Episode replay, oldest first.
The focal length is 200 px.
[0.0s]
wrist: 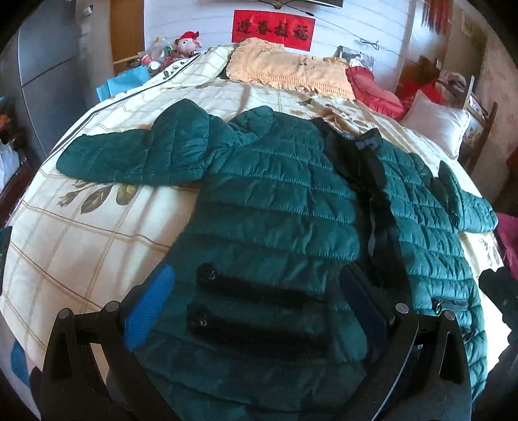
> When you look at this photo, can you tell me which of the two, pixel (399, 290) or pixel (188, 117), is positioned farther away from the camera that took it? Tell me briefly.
pixel (188, 117)
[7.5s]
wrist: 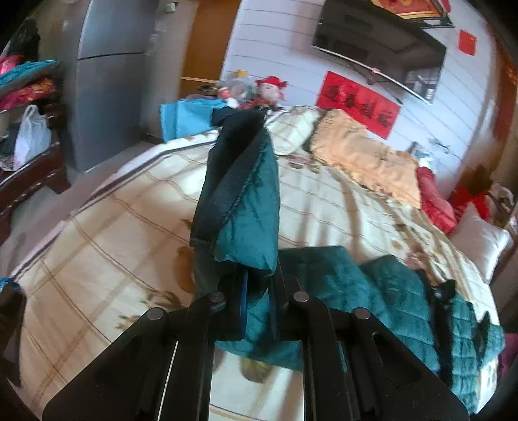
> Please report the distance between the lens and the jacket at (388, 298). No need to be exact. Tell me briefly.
I'd estimate 25cm.
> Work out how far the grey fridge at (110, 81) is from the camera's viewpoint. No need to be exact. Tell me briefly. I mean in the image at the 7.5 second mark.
Around 81cm.
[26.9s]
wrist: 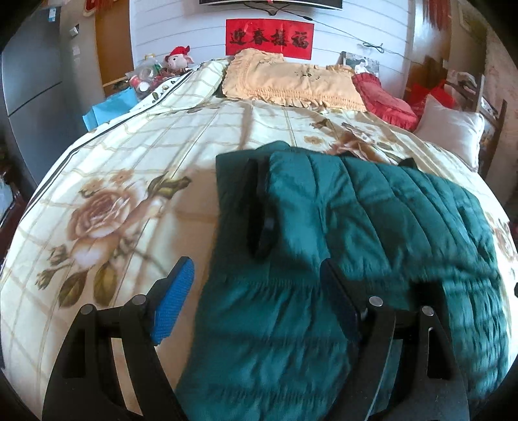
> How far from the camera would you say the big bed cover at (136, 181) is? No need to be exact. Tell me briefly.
The depth is 31cm.
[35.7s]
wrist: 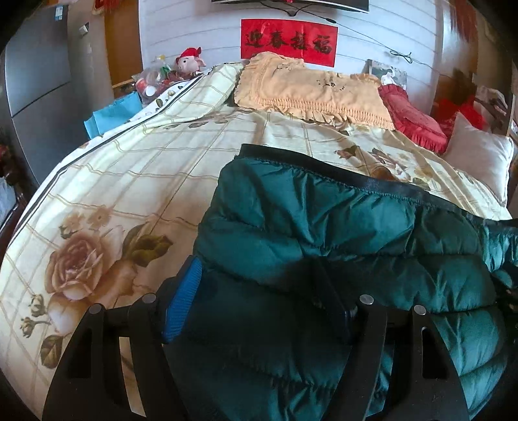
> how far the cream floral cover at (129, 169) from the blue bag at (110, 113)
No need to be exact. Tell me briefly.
That's roughly 55cm.
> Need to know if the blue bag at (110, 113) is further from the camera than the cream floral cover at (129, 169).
Yes
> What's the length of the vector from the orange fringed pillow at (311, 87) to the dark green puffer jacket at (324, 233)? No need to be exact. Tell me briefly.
About 78cm, straight-line.
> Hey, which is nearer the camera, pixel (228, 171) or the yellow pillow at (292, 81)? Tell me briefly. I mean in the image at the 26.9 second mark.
Pixel (228, 171), it seems.
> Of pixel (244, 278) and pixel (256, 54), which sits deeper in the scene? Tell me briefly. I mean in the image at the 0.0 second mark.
Pixel (256, 54) is more distant.
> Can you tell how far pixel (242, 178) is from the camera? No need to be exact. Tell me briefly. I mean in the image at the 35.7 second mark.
That's 13cm.
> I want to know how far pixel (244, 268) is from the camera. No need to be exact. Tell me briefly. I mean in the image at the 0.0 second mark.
18cm from the camera.
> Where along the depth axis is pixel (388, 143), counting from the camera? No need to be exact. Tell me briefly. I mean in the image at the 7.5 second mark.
Its depth is about 101cm.
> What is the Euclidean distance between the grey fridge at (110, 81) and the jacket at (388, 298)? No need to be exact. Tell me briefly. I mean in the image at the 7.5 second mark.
Roughly 162cm in a straight line.
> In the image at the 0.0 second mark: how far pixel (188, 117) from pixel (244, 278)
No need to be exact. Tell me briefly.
Roughly 26cm in a straight line.
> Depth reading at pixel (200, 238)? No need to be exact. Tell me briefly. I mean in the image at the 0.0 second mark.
19cm.
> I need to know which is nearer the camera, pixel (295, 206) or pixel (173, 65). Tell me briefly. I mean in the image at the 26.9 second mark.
I'd say pixel (295, 206).
